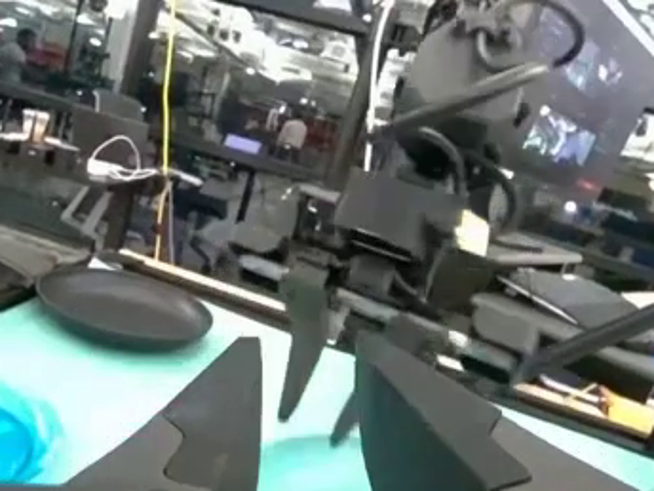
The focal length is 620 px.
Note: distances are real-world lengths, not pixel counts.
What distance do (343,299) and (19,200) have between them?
11.070ft

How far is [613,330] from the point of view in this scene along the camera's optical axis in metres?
0.758

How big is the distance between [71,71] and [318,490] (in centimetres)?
349.2

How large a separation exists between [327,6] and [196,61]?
78.9 cm

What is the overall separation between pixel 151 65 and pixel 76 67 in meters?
0.435

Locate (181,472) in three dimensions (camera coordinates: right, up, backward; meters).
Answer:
(-0.014, -0.022, -0.059)

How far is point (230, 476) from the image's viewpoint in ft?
0.209

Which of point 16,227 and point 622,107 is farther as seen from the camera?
point 16,227

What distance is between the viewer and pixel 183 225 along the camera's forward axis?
3402 millimetres

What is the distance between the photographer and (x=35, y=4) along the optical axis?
3.338 meters

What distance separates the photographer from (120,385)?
0.515m

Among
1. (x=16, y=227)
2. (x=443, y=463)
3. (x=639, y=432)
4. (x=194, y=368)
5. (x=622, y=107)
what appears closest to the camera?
(x=443, y=463)

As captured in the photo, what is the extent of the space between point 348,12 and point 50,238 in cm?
207.4

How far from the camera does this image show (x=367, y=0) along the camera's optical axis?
11.211 ft

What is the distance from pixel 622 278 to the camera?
367.1 cm

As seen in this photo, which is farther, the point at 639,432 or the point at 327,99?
the point at 327,99

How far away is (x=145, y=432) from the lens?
6.7 centimetres

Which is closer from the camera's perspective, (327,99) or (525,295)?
(525,295)

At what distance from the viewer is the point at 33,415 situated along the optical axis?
1.347 feet

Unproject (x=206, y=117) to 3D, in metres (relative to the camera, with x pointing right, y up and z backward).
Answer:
(-0.696, 0.729, -3.456)

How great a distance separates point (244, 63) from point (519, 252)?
8.334 ft

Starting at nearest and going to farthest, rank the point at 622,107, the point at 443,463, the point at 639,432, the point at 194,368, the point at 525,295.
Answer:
the point at 443,463, the point at 194,368, the point at 639,432, the point at 525,295, the point at 622,107

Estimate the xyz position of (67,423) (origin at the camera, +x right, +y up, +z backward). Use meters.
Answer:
(-0.194, -0.133, -0.436)
